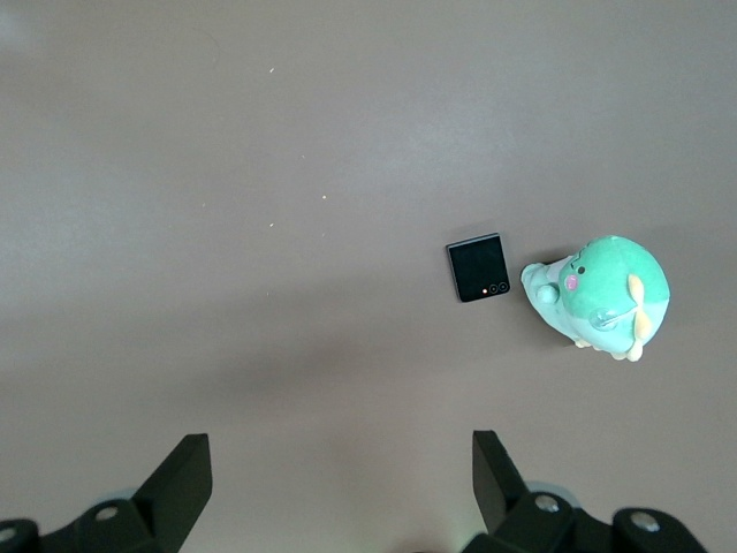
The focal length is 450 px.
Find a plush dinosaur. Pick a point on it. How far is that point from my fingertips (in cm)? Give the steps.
Where the fingertips would meet: at (342, 440), depth ~ 16.4 cm
Plush dinosaur: at (606, 294), depth ~ 44.6 cm
Ahead = object depth - fingertip depth = 44.6 - 16.4 = 28.2 cm
Right of the fingertips ~ 24.7 cm
Down from the fingertips ~ -4.4 cm
Straight-line distance = sqrt(ahead**2 + right**2 + down**2) = sqrt(28.2**2 + 24.7**2 + (-4.4)**2) = 37.7 cm
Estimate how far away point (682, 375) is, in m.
0.63
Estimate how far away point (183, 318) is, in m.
0.64
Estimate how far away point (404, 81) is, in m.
0.58
